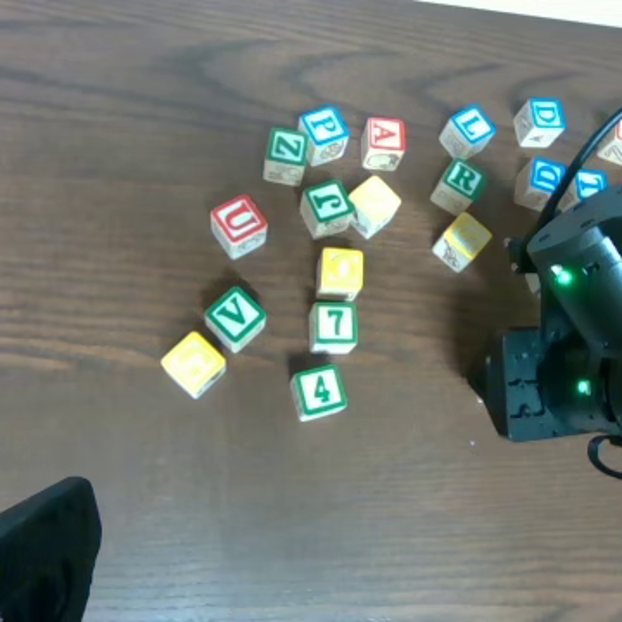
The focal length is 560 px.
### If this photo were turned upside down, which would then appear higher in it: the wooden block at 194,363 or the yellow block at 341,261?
the wooden block

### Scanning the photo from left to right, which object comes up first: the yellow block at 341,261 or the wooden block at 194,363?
the wooden block

